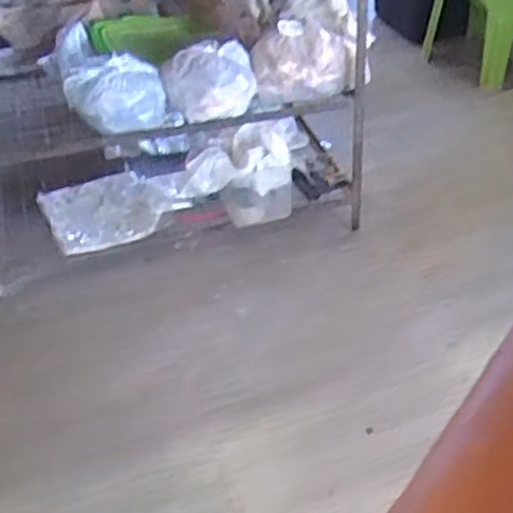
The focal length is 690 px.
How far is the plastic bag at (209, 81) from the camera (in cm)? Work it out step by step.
Edge pixels: (162, 81), (256, 81)
Actual size ≈ 23.1 cm
Size in pixels = 256 - 162 = 94 px
Distance from the camera = focal length · actual size / size in pixels = 690 · 23.1 / 94 = 169.6 cm
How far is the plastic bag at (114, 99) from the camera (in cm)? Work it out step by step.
Edge pixels: (64, 94), (166, 94)
Actual size ≈ 24.2 cm
Size in pixels = 166 - 64 = 102 px
Distance from the camera = focal length · actual size / size in pixels = 690 · 24.2 / 102 = 163.7 cm
